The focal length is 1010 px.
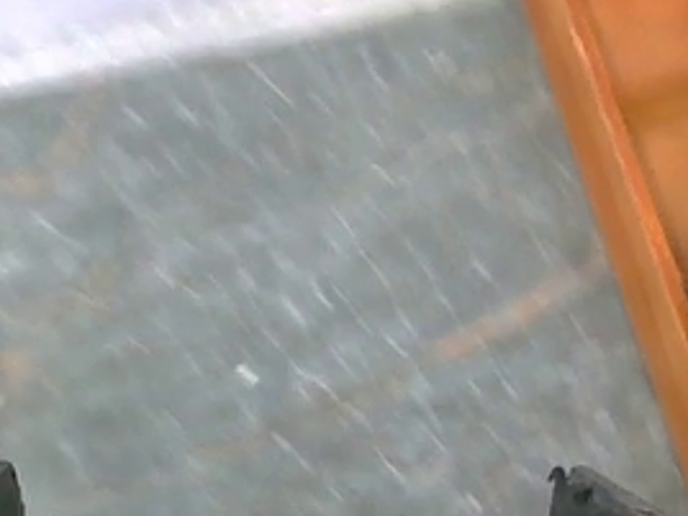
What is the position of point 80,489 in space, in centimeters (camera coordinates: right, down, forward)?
(-10.9, 9.5, 40.0)

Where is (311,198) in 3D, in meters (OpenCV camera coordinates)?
(-0.015, -0.025, 0.449)

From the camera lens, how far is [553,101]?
46.4cm

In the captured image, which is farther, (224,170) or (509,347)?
(224,170)

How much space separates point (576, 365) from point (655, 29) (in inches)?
6.37

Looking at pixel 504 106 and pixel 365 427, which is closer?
pixel 365 427

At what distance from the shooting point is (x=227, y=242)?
44.3 centimetres

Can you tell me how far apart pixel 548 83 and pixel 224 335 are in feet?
0.61

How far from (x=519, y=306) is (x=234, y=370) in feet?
0.40

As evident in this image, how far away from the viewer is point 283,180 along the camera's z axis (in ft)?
1.49

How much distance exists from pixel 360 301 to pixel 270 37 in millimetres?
140

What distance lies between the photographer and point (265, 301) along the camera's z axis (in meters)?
0.43

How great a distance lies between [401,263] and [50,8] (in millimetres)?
191

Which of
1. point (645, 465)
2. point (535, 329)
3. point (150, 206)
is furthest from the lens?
point (150, 206)

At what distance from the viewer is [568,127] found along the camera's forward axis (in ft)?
1.49

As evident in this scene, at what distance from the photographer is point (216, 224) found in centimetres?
44.7

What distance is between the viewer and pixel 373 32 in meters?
0.48

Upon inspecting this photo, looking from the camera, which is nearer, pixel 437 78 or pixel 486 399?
pixel 486 399

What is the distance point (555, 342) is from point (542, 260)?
1.46 inches

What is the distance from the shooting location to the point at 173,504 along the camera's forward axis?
1.297ft

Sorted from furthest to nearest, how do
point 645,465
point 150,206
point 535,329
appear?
point 150,206
point 535,329
point 645,465

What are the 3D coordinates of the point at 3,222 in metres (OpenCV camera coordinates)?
(-0.154, -0.016, 0.452)

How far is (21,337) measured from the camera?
1.407 ft
